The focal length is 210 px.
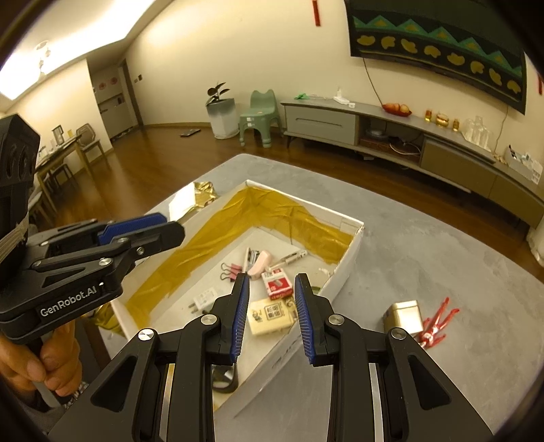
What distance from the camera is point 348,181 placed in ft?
4.401

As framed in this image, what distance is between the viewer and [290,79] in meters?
1.602

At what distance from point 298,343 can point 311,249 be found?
0.182 meters

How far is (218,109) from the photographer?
1978mm

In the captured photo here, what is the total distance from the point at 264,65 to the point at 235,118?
28.45 inches

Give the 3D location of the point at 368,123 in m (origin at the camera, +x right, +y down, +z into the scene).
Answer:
(0.791, -0.811, 1.393)

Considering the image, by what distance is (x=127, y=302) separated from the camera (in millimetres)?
255

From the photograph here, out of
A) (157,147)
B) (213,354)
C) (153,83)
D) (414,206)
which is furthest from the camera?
(153,83)

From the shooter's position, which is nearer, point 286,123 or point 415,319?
point 415,319

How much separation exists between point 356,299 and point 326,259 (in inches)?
3.50

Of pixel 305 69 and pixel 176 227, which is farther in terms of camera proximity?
pixel 305 69

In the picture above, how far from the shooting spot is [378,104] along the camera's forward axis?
1.293 metres

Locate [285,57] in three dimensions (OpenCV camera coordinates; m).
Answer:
(0.151, -1.527, 1.456)

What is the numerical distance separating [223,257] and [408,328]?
345mm

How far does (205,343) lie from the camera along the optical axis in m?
0.067

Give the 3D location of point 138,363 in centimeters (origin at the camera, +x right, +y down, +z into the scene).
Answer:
(-4.5, 4.7, 4.9)

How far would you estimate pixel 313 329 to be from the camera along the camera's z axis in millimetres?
75

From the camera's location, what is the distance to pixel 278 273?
33.9 cm

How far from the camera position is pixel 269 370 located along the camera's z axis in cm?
18.0

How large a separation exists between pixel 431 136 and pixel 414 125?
0.132 m

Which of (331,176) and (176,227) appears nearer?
(176,227)

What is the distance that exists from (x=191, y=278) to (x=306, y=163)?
1.440 meters

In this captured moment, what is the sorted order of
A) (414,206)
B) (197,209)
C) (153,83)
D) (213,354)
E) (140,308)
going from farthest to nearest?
(153,83), (414,206), (197,209), (140,308), (213,354)
